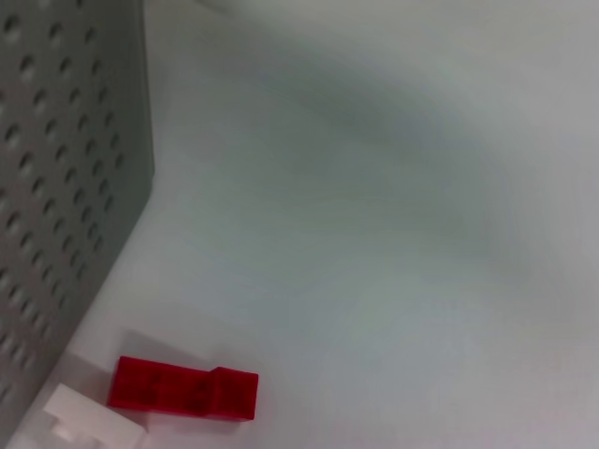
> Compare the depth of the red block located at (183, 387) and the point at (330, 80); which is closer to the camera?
the red block located at (183, 387)
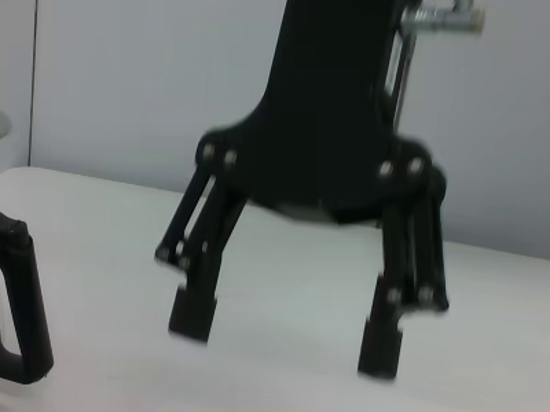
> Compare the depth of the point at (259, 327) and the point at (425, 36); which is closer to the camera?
the point at (259, 327)
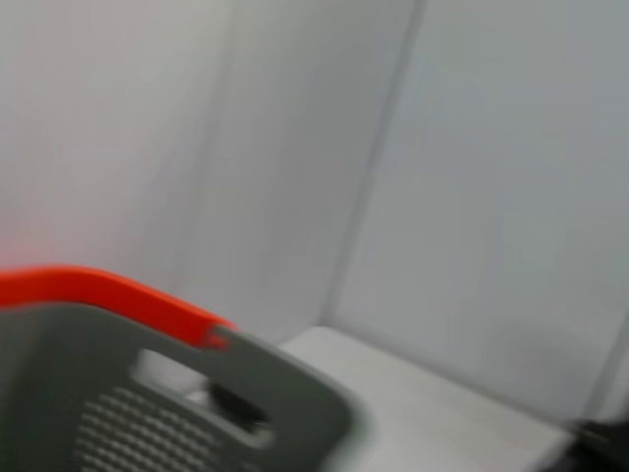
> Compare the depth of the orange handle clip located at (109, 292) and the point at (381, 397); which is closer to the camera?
the orange handle clip located at (109, 292)
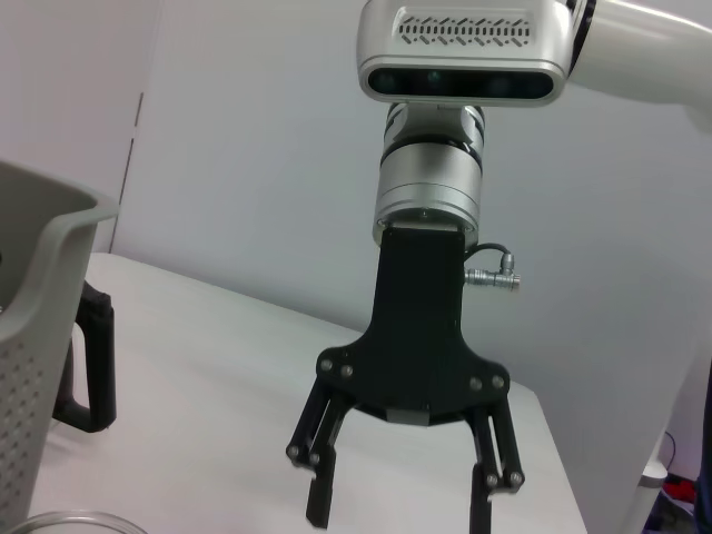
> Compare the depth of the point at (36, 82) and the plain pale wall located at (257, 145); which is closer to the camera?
the point at (36, 82)
